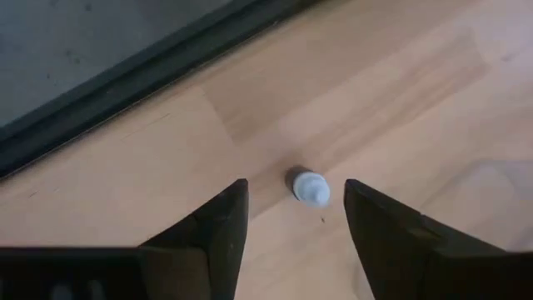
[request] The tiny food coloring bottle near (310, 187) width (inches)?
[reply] 0.7
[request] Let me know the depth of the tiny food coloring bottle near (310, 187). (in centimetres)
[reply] 15.1
